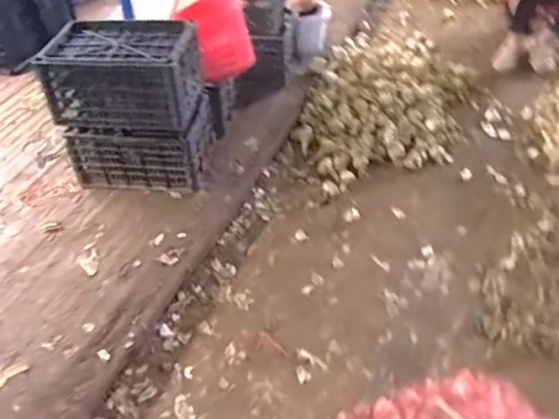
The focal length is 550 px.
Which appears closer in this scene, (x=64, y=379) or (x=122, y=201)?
(x=64, y=379)

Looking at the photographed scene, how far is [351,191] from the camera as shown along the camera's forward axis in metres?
1.954

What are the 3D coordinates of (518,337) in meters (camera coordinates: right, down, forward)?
(0.652, 0.350, 1.562)

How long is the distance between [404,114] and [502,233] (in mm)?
606

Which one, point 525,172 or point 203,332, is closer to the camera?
point 203,332

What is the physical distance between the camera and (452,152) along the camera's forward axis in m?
2.095

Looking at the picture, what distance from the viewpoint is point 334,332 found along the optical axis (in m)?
1.559

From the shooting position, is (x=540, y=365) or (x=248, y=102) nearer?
(x=540, y=365)

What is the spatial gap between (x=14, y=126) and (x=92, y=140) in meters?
0.506

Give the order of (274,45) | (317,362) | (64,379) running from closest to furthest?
(64,379), (317,362), (274,45)

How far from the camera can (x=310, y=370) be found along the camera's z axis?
1476 millimetres

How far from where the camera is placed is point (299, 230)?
1.798 metres

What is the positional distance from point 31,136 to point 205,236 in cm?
82.7

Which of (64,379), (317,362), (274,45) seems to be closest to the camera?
(64,379)

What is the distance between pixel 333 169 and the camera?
79.34 inches

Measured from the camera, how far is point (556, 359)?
150.9cm

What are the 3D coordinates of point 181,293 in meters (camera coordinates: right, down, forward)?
(-0.286, 0.243, 1.586)

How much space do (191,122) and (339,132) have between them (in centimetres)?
68.9

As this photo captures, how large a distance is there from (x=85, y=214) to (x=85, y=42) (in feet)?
1.757

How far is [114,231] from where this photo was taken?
5.461 ft

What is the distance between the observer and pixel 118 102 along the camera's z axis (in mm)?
1618

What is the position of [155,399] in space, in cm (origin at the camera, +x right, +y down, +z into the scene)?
(-31.6, 48.3, 140.3)

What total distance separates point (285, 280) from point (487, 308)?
58.3 centimetres
